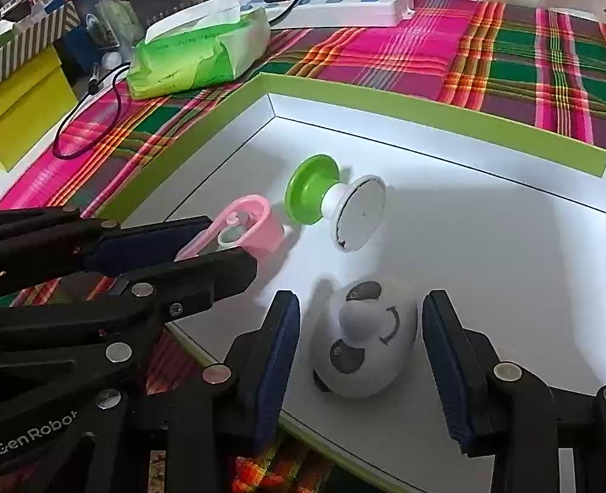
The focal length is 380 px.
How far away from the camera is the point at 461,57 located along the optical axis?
249 millimetres

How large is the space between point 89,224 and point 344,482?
0.13m

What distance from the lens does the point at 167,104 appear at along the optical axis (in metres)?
0.31

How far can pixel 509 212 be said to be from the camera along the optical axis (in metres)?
0.15

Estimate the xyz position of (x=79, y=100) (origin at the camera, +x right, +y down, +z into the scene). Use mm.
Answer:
(-314, -186, 420)

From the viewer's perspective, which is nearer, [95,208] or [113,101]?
[95,208]

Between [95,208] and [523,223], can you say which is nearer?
[523,223]

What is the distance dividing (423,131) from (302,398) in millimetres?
135

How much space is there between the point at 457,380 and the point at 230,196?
0.525 ft

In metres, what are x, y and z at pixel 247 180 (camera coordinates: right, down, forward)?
(-0.032, -0.036, 0.209)

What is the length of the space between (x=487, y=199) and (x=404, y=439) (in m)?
0.11

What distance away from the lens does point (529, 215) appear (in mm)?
146

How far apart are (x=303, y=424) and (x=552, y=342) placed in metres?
0.10

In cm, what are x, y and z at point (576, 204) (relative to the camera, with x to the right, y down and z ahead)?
(12.6, -1.7, 14.0)

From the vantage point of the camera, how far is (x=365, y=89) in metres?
0.18

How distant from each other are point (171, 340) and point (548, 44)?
0.36 meters

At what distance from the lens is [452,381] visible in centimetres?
7.8

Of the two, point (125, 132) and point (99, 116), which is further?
point (99, 116)

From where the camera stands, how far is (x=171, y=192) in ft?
0.66

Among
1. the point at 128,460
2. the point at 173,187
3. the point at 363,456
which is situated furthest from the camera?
the point at 173,187

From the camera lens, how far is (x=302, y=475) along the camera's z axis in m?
0.11

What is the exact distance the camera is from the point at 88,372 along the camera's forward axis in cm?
7.6

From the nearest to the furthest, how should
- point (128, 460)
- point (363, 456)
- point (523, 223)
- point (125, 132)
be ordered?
point (128, 460)
point (363, 456)
point (523, 223)
point (125, 132)
